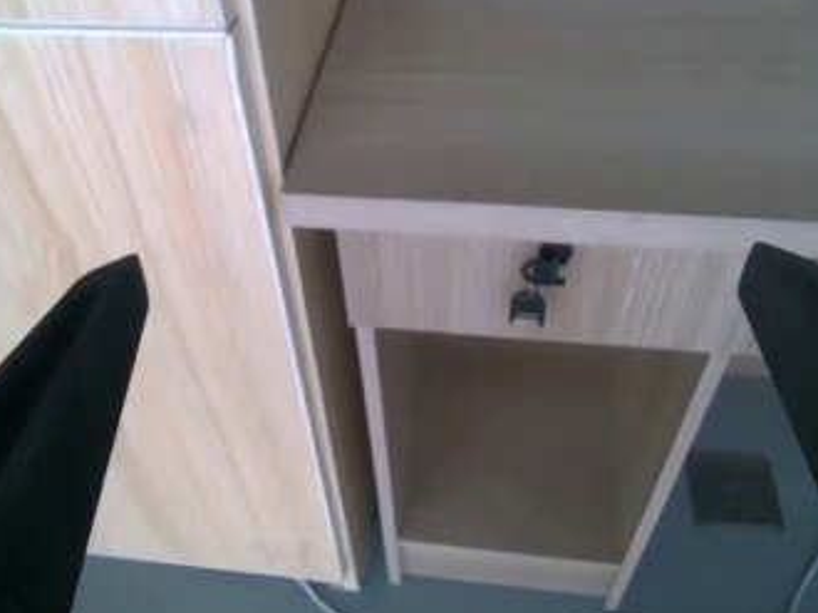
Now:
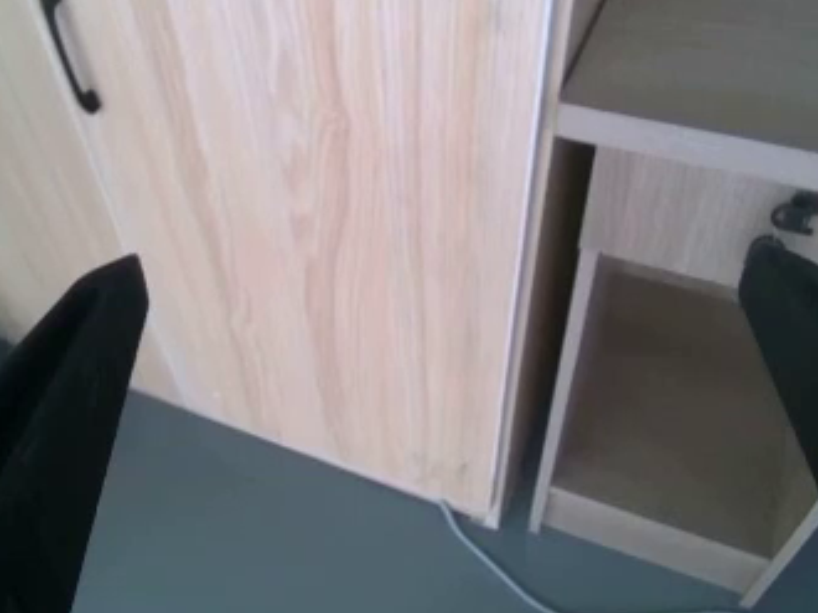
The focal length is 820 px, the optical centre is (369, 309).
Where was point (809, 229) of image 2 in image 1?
[560, 279]
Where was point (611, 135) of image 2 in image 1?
[344, 218]
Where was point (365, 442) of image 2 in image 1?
[198, 540]
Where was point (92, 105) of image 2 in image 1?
out of view
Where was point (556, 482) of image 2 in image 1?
[403, 536]
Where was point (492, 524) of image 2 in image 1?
[352, 587]
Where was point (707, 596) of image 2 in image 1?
[574, 608]
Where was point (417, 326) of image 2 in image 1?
[211, 425]
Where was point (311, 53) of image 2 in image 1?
[3, 178]
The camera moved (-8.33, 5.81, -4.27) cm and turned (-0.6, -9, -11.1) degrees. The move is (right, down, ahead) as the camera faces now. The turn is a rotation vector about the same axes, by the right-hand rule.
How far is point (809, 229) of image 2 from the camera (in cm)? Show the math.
Same point in image 1: (560, 279)
Lens distortion: small
Corrected for the turn = (560, 279) rotated by (0.6, 9, 11.1) degrees = (705, 321)
Disparity in x = 705 - 809 = -104 px
Pixels from centre = 705 - 369 = 336 px
Depth = (focal length · move right - pixels from centre · move ahead) / disparity = (820 · (-8.33) - 336 · (-4.27)) / (-104) = (-6830.6 - (-1434.72)) / (-104) = -5395.88 / (-104) = 51.9 cm
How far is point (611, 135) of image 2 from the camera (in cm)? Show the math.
Same point in image 1: (344, 218)
Lens distortion: small
Corrected for the turn = (344, 218) rotated by (0.6, 9, 11.1) degrees = (492, 218)
Disparity in x = 492 - 611 = -119 px
Pixels from centre = 492 - 369 = 123 px
Depth = (focal length · move right - pixels from centre · move ahead) / disparity = (820 · (-8.33) - 123 · (-4.27)) / (-119) = (-6830.6 - (-525.21)) / (-119) = -6305.39 / (-119) = 53.0 cm
